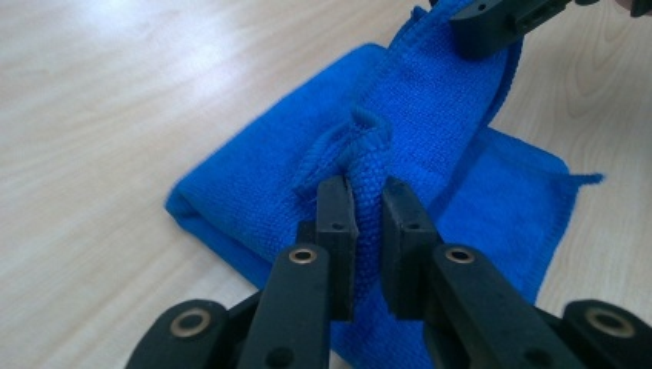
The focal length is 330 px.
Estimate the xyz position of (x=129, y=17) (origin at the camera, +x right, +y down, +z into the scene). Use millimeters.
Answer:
(-145, -123, 244)

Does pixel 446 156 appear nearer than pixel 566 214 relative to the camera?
Yes

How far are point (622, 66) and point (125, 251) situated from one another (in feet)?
1.16

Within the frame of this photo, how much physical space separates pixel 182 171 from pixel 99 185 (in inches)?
1.53

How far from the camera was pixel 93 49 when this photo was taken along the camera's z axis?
220mm

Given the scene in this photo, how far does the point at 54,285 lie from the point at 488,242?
0.610ft

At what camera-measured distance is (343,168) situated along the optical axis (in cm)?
10.9

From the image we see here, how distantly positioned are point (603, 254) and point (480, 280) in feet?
0.47

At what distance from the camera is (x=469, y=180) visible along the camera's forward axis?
17.2 centimetres

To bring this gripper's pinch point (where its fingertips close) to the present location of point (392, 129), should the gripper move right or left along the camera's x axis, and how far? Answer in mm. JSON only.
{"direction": "right", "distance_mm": 18}

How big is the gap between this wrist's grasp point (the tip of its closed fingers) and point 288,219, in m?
0.02

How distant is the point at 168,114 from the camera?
19.2 centimetres

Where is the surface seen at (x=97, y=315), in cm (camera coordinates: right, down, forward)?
(-8.9, 5.1, 12.9)

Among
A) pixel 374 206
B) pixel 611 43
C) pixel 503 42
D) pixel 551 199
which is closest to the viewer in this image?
pixel 374 206

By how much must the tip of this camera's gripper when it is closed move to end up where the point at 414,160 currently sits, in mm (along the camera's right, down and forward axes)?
(23, -16, 11)

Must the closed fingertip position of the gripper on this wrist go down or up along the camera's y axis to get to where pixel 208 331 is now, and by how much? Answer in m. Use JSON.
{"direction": "down", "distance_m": 0.017}

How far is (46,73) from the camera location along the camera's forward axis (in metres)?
0.20

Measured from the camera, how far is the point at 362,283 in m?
0.10

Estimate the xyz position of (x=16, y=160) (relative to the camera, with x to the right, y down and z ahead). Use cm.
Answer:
(-15.6, -1.2, 16.6)

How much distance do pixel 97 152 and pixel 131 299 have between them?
84mm

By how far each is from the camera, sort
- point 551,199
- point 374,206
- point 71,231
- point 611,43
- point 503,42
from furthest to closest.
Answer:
point 611,43
point 551,199
point 71,231
point 503,42
point 374,206

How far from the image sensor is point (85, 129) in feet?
0.59

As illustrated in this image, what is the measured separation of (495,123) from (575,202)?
0.06m

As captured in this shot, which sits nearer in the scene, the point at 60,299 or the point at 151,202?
the point at 60,299

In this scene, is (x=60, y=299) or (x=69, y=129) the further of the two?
(x=69, y=129)

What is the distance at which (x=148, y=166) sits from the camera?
17.0 cm

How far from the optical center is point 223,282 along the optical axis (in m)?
0.14
